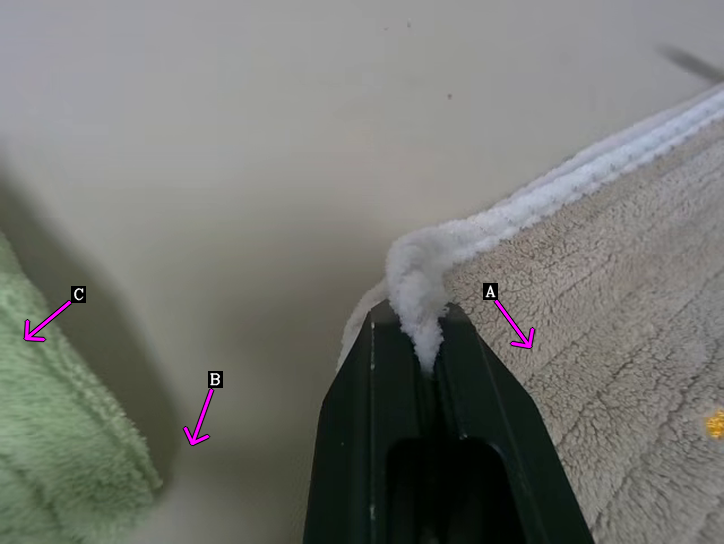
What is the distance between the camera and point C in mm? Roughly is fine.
78 mm
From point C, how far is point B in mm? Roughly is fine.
37 mm
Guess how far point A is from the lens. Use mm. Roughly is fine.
97 mm
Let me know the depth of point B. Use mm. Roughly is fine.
91 mm
